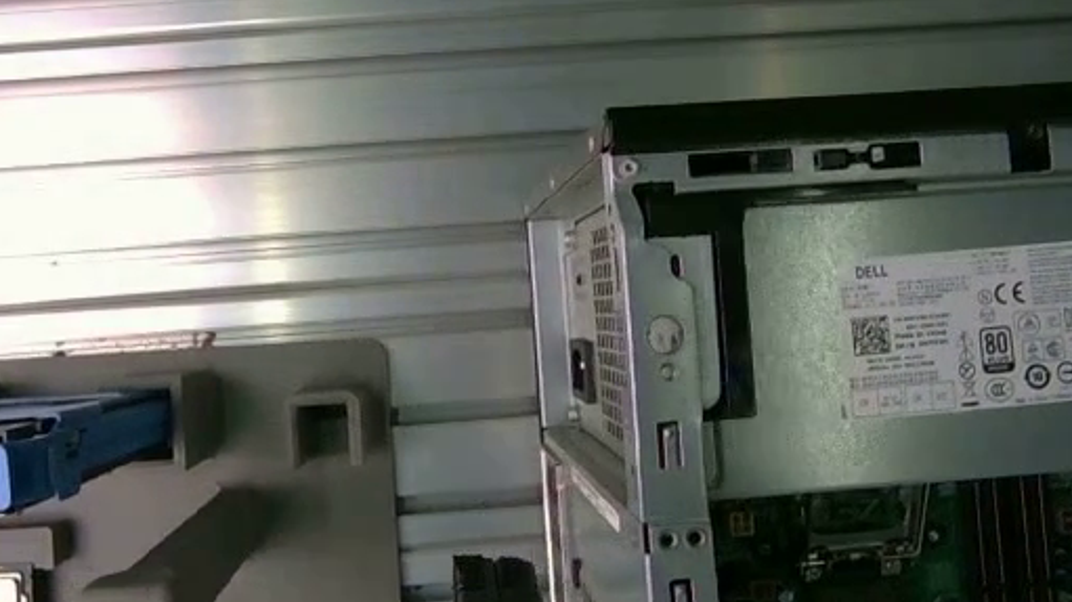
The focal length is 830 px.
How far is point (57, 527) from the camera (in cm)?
35.7
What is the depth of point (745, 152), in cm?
21.0
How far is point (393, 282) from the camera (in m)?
0.375
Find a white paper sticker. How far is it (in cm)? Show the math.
Location: (1003, 326)
Edges: (974, 250), (987, 406)
Size in the image = sqrt((987 - 974)^2 + (406 - 250)^2) = 157 px
True size: about 4.2 cm
Distance from the camera = focal length * true size / size in the image = 830 * 4.2 / 157 = 22.2 cm
